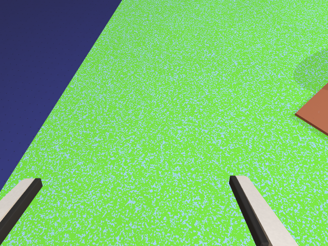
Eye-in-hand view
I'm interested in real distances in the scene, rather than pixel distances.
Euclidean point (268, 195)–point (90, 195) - 112mm
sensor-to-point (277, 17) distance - 244mm
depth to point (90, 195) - 149mm
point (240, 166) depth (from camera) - 152mm
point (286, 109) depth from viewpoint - 175mm
